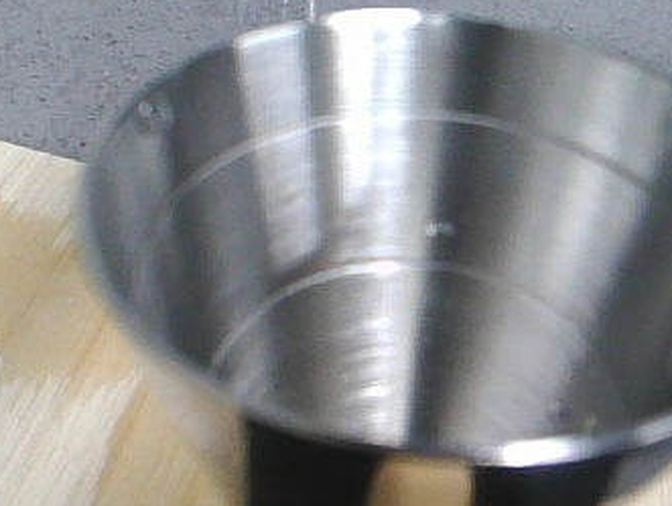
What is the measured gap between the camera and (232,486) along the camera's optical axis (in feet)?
0.21

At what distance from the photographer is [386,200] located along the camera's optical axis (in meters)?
0.10

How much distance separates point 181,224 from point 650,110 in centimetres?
4.2

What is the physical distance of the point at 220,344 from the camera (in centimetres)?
9.7

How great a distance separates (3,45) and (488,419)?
1.131 feet

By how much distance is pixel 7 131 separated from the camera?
368 mm

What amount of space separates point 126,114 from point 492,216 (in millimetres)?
41

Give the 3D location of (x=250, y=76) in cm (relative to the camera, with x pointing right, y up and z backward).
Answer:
(-0.7, 1.6, -8.9)

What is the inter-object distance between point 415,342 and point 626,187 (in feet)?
0.11

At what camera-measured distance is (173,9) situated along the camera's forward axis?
0.45 m

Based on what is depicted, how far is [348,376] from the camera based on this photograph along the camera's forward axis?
115 millimetres

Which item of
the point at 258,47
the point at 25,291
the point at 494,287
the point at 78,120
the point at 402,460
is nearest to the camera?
the point at 402,460

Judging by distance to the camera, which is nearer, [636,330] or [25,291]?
[636,330]

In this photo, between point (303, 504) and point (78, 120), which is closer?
point (303, 504)

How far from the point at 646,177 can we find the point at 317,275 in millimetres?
35

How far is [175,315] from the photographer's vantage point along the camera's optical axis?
0.284 ft

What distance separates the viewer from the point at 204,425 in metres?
0.06

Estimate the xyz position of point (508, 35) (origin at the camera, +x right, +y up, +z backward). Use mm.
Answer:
(16, 20, -92)

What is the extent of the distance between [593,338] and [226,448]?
52 mm

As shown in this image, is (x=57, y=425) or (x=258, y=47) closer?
(x=258, y=47)

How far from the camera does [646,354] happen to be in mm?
92

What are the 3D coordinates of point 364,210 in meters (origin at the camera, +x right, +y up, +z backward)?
(0.003, 0.004, -0.102)

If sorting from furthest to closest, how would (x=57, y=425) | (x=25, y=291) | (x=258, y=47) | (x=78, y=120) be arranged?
(x=78, y=120), (x=25, y=291), (x=57, y=425), (x=258, y=47)
